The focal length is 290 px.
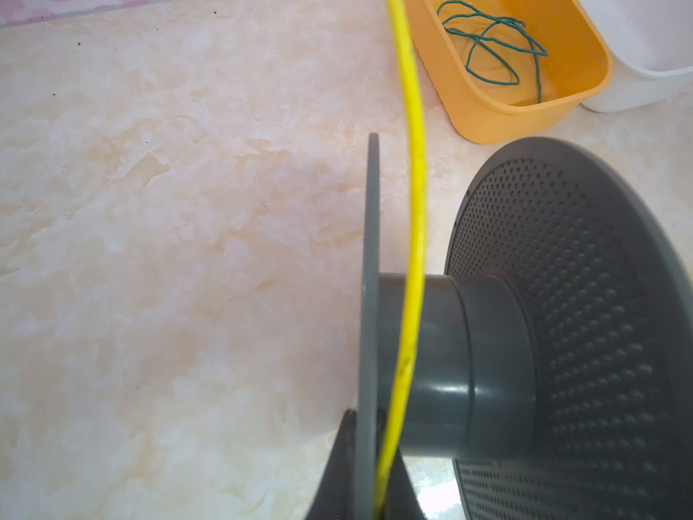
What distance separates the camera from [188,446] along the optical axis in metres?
0.241

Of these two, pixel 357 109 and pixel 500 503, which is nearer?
pixel 500 503

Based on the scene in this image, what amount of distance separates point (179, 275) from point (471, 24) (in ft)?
1.456

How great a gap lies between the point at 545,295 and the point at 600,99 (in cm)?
36.6

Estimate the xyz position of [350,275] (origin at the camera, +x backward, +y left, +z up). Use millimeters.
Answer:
(-281, -4, -14)

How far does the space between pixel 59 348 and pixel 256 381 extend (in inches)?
6.62

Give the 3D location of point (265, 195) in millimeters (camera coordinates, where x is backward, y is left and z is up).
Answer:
(-304, 82, 62)

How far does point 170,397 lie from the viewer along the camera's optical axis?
251mm

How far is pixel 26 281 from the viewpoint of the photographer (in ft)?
0.907

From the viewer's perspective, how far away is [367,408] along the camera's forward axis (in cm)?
6.4

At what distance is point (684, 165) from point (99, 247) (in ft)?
2.098

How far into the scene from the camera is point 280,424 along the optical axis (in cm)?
24.5

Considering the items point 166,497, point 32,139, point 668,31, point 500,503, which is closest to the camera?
point 500,503

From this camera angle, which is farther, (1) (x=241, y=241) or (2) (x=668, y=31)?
(2) (x=668, y=31)

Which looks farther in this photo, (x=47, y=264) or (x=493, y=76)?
(x=493, y=76)

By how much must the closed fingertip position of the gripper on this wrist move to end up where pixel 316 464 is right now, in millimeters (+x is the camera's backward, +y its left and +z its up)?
(-143, 28, -104)

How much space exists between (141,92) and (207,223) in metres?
0.172

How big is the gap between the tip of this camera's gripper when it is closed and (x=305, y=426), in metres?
0.174

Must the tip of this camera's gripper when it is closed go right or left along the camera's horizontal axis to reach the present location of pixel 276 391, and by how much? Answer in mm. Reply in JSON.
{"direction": "left", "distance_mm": 64}

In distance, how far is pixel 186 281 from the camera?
0.278 m

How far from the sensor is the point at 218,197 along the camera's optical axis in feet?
0.992

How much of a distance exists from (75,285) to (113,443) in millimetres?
134

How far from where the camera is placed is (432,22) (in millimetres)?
293

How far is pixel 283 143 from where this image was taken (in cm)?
32.2

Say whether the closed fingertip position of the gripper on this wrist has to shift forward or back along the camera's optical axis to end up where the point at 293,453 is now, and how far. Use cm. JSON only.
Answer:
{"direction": "forward", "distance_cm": 14.6}

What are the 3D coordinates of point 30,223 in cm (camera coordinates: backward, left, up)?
(-29.2, 29.8, 3.2)

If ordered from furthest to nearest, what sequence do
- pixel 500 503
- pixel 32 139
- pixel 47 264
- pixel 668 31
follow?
pixel 668 31 > pixel 32 139 > pixel 47 264 > pixel 500 503
